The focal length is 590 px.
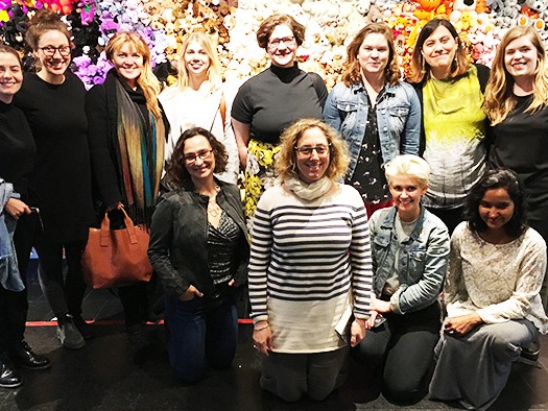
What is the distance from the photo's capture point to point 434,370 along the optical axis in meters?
2.78

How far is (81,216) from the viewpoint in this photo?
10.0 feet

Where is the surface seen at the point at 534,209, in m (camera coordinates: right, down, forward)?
(1.31, 0.02, 2.99)

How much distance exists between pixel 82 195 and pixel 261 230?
107 centimetres

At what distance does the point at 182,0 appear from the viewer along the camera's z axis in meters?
4.33

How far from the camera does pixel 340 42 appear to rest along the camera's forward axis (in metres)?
4.32

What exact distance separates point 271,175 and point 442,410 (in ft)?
4.66

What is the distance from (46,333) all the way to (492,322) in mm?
2438

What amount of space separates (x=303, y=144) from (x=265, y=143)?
694 millimetres

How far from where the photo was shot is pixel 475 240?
2.73 metres

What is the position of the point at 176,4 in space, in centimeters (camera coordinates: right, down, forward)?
(-71, -147, 433)

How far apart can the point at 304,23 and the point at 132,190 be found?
1.96 m

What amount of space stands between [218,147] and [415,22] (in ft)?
7.37

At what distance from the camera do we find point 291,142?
2511 millimetres

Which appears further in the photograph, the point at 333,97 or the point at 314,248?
the point at 333,97

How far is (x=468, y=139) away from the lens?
9.93ft

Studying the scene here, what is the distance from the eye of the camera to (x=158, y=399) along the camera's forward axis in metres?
2.76

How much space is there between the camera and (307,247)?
8.16 feet

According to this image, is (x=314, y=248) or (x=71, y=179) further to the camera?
(x=71, y=179)

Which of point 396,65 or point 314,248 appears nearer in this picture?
point 314,248

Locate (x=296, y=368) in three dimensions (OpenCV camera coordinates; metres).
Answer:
(0.10, 0.72, 2.62)
